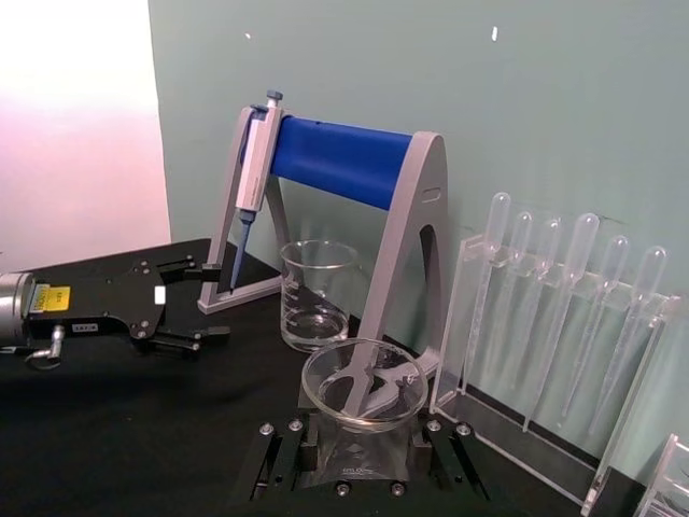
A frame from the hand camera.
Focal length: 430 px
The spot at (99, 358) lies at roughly 47.4 cm from the camera.
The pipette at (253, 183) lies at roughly 48.7 cm from the camera.
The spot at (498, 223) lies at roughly 35.7 cm from the camera.
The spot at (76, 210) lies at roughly 95.9 cm from the camera.
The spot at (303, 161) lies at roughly 46.3 cm from the camera.
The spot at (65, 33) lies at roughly 83.1 cm from the camera.
